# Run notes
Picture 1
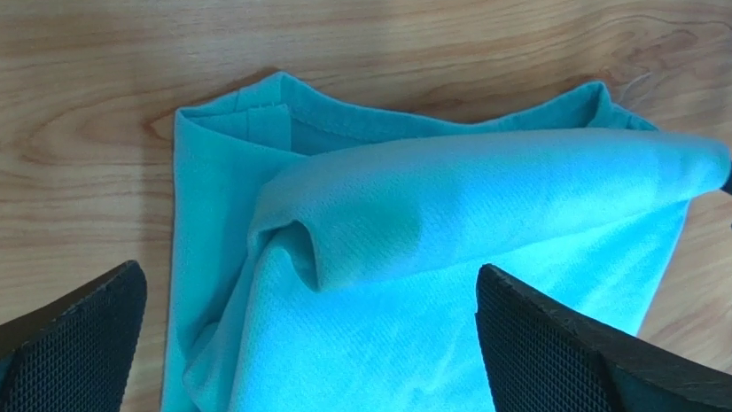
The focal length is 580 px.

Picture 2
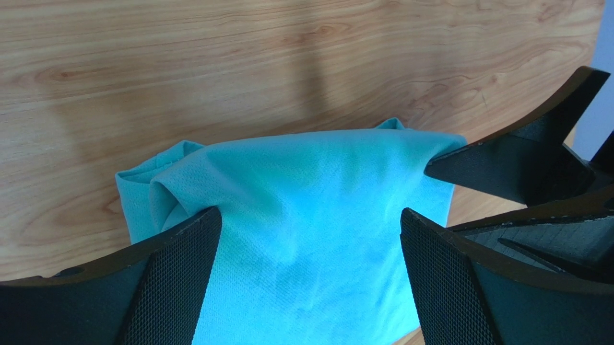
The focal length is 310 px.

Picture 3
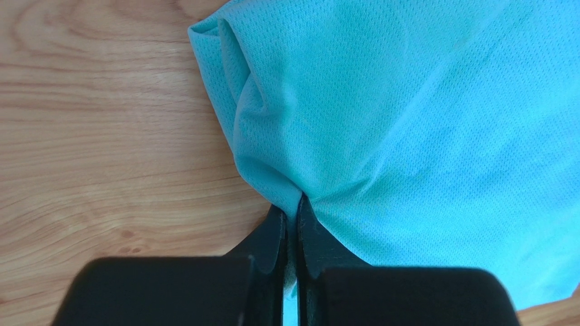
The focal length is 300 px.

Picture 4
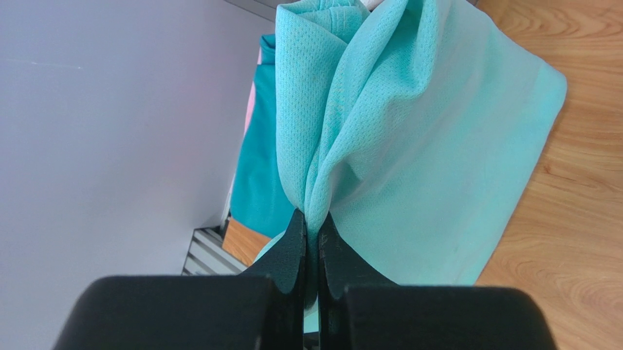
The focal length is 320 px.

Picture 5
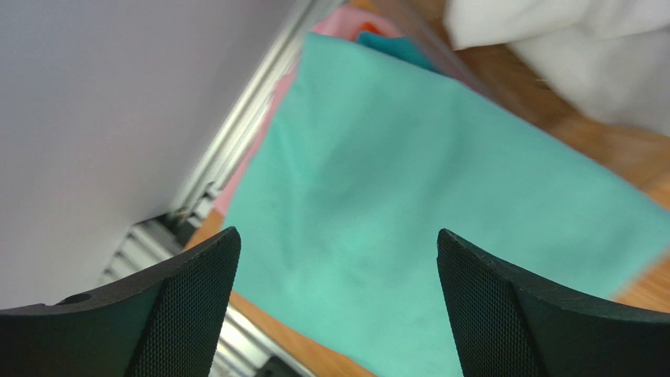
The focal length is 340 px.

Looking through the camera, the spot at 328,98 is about 22.1 centimetres away.
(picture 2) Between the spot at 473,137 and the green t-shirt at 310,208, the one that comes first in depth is the green t-shirt at 310,208.
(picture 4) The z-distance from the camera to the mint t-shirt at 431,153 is 17.8 centimetres.
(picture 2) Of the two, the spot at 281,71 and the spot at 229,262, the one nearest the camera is the spot at 229,262.
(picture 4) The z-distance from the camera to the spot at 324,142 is 11.9 centimetres.
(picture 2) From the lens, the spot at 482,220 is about 15.5 centimetres away.
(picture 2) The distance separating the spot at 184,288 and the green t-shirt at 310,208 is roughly 9.6 centimetres.
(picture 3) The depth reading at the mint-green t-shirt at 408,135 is 14.0 centimetres.
